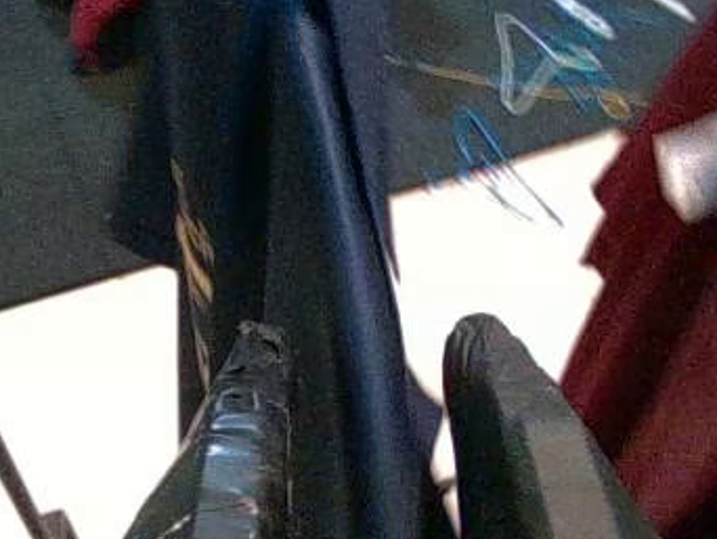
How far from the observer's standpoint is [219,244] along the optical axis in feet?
0.58

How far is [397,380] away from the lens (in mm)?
106

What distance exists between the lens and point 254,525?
0.233ft

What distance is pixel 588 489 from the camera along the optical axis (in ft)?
0.24

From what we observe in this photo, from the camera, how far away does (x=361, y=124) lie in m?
0.12

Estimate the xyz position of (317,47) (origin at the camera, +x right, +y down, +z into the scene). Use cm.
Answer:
(-0.6, -3.2, 12.4)

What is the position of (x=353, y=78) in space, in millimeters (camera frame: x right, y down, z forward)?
(-1, -28, 124)

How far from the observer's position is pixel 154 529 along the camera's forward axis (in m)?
0.07

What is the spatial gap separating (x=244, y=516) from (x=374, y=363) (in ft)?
0.12

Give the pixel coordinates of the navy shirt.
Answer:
[290,185]

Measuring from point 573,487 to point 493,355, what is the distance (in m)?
0.02

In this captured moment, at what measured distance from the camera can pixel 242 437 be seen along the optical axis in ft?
0.26

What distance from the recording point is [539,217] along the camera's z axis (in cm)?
133.3
